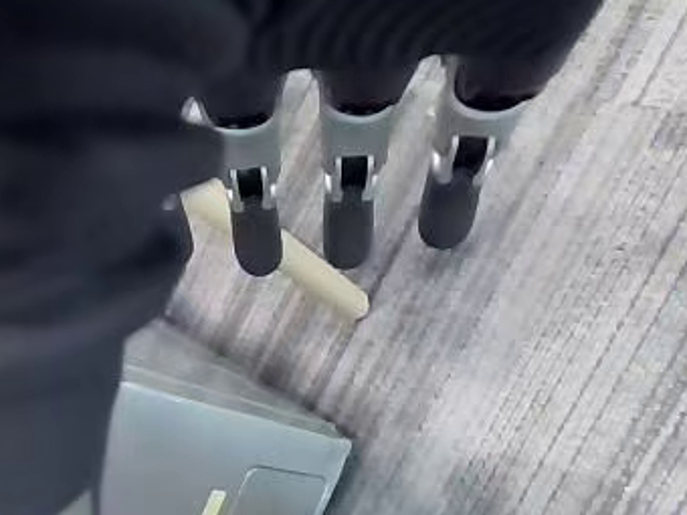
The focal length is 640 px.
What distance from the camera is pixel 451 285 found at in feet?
1.623

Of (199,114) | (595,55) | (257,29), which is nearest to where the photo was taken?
(257,29)

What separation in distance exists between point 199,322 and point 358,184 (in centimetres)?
46.8

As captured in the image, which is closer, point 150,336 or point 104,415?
point 104,415

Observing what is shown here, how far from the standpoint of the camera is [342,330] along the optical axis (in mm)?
522

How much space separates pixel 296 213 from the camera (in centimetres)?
61.0

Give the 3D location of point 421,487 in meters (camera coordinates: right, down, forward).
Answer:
(0.054, 0.160, 0.438)

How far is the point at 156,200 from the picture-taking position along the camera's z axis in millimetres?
58

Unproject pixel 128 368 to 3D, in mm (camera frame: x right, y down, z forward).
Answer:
(-114, 58, 323)

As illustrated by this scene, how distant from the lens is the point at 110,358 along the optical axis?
0.060 meters

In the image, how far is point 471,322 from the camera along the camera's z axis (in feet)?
1.560

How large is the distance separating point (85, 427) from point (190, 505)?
306 millimetres

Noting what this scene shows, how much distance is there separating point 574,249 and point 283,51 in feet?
1.367

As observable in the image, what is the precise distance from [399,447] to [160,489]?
0.196 m

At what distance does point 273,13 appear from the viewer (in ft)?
0.224

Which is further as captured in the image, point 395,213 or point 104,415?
point 395,213

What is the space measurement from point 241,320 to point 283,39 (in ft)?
1.692

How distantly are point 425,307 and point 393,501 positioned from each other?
146 mm

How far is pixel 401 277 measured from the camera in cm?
51.8

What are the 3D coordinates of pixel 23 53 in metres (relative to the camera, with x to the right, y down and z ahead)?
(-0.023, -0.015, 0.045)

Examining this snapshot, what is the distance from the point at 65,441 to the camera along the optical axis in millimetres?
58

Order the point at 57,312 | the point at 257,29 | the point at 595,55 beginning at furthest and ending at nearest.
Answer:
1. the point at 595,55
2. the point at 257,29
3. the point at 57,312
